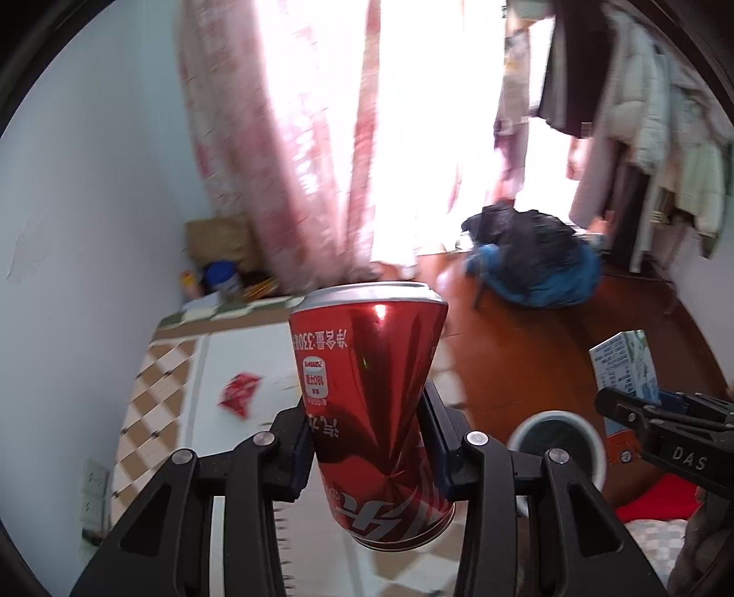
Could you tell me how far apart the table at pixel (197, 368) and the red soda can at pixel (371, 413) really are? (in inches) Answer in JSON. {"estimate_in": 16.9}
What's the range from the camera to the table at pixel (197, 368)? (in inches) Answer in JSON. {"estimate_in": 15.6}
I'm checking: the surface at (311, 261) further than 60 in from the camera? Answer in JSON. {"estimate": false}
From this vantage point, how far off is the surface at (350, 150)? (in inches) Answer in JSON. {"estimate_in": 30.8}
